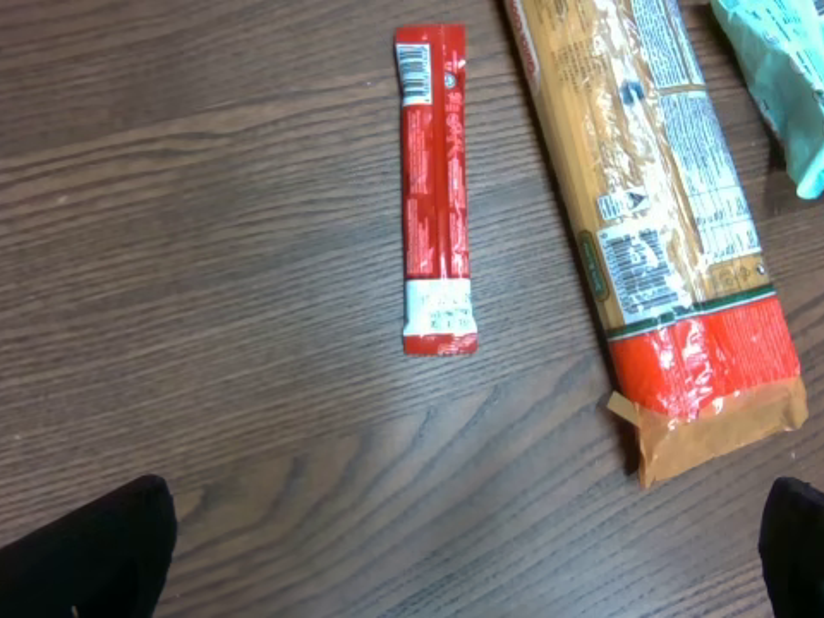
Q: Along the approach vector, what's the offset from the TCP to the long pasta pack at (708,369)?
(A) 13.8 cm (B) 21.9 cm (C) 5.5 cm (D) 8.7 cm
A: A
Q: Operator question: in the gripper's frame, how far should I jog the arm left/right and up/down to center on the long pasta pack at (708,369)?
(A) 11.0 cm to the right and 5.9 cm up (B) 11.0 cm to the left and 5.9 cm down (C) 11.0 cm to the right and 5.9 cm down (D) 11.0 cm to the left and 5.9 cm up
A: C
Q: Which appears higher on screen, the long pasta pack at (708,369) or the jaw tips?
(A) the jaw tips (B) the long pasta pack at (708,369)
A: B
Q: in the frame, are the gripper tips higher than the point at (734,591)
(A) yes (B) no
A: A
